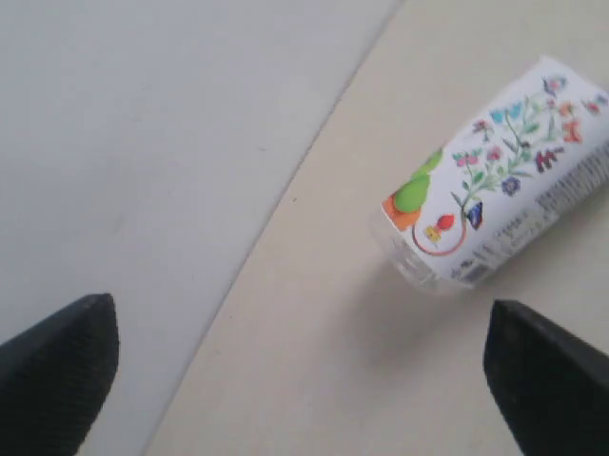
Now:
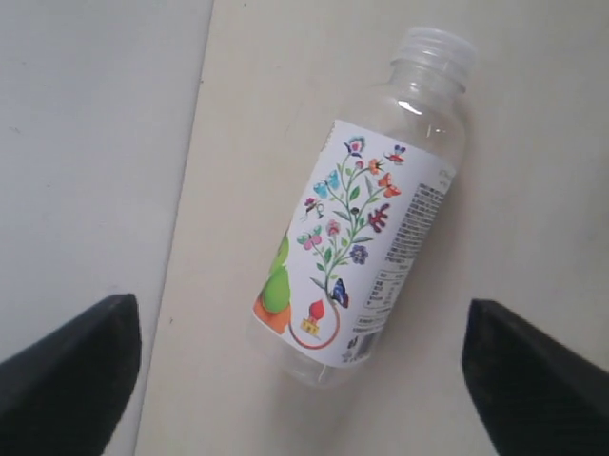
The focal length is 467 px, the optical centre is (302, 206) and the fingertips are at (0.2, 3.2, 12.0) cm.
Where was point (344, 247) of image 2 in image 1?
[499, 175]
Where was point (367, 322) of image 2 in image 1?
[489, 252]
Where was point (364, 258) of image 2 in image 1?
[515, 192]
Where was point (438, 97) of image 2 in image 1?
out of view
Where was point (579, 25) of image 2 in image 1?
out of view
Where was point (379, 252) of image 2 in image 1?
[532, 191]
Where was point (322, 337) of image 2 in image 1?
[440, 247]
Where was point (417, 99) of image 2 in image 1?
out of view
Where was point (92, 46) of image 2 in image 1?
out of view
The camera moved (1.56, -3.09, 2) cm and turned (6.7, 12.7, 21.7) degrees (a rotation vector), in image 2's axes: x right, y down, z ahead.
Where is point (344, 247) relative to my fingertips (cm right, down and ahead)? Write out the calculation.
In image 1: (499, 175)
Lens distortion: small
Without the rotation = (499, 175) rotated by (-6.7, -12.7, -21.7) degrees = (374, 182)
Parallax in y = 182 - 247 = -65 px
Pixels from centre = 182 - 206 = -24 px
Depth = (focal length × move down - pixels from centre × move ahead) / parallax = (467 × (-3.09) - (-24) × 2) / (-65) = (-1443.03 - (-48)) / (-65) = -1395.03 / (-65) = 21.5 cm
Right of the camera = (x - centre x) × depth / focal length = (344 - 302) × 21.5 / 467 = 1.9 cm
Down from the camera = (y - centre y) × depth / focal length = (247 - 206) × 21.5 / 467 = 1.9 cm
Offset = (right, down, depth) - fingertips = (1.9, 1.9, 21.5) - (0.2, 3.2, 12.0) = (1.7, -1.3, 9.5) cm
Would closing now pinch that exact spot? no
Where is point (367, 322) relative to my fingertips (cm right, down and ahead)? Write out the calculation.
In image 1: (489, 252)
Lens distortion: small
Without the rotation = (489, 252) rotated by (-6.7, -12.7, -21.7) degrees = (394, 252)
Parallax in y = 252 - 322 = -70 px
Pixels from centre = 252 - 206 = 46 px
Depth = (focal length × move down - pixels from centre × move ahead) / parallax = (467 × (-3.09) - 46 × 2) / (-70) = (-1443.03 - 92) / (-70) = -1535.03 / (-70) = 21.9 cm
Right of the camera = (x - centre x) × depth / focal length = (367 - 302) × 21.9 / 467 = 3.0 cm
Down from the camera = (y - centre y) × depth / focal length = (322 - 206) × 21.9 / 467 = 5.4 cm
Offset = (right, down, depth) - fingertips = (3.0, 5.4, 21.9) - (0.2, 3.2, 12.0) = (2.8, 2.2, 9.9) cm
Would closing now pinch that exact spot? no
